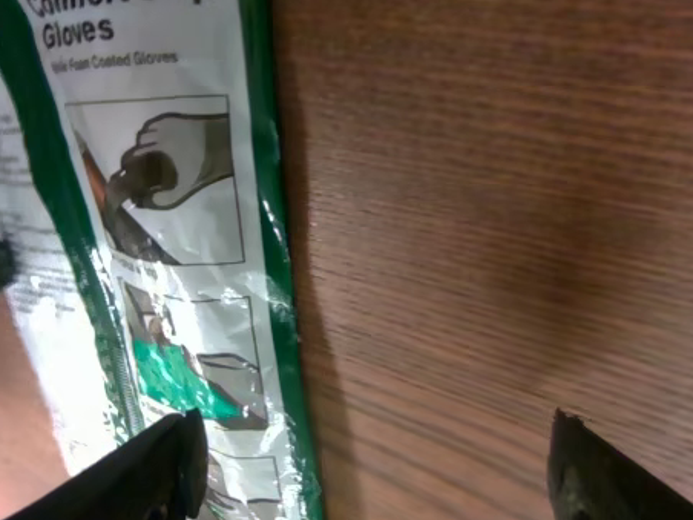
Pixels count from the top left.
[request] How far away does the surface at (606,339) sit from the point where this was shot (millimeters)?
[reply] roughly 96 mm
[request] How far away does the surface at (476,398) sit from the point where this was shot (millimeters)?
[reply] roughly 116 mm
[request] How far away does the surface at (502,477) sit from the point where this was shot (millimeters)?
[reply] roughly 120 mm
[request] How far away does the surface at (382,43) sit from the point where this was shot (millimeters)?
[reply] roughly 98 mm
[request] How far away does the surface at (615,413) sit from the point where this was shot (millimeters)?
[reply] roughly 100 mm
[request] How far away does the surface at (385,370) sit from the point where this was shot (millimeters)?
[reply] roughly 126 mm
